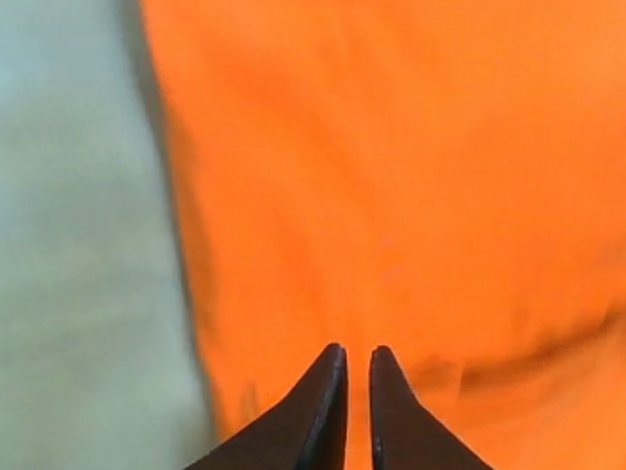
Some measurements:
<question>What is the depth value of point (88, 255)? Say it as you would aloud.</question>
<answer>Eight inches.</answer>
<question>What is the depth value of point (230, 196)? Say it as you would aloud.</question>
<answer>Nine inches.</answer>
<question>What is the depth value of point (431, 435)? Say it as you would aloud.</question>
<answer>Four inches.</answer>
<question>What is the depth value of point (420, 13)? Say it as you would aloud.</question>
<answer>Ten inches.</answer>
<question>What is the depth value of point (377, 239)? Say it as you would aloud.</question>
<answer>Ten inches.</answer>
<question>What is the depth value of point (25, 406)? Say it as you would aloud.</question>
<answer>Eight inches.</answer>
